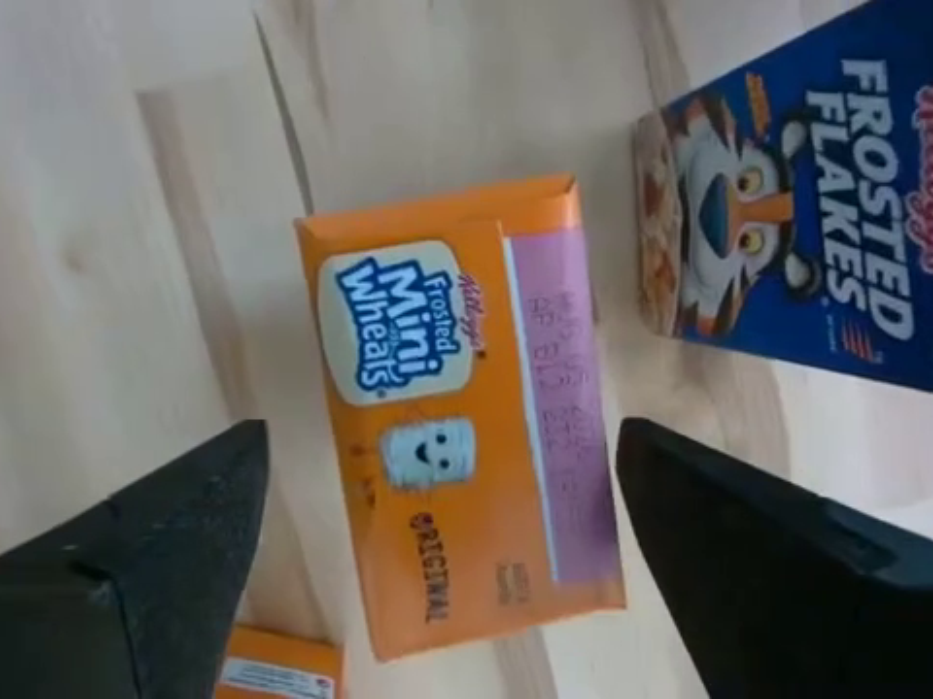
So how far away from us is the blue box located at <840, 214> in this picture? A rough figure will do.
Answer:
~0.13 m
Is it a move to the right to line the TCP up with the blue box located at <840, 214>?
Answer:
Yes
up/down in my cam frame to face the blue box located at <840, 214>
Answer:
Up
